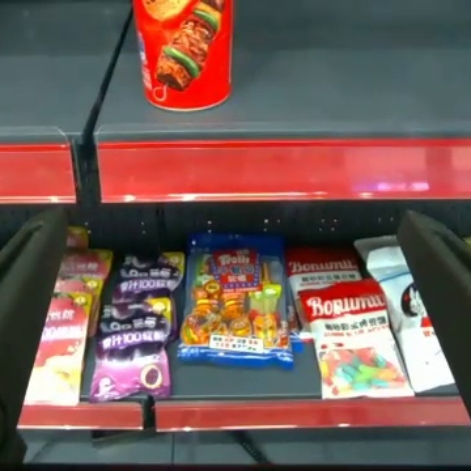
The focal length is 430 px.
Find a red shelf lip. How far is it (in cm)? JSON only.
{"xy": [348, 166], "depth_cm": 32.3}
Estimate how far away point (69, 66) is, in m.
0.396
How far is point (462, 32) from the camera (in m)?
0.422
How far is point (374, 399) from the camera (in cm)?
57.3
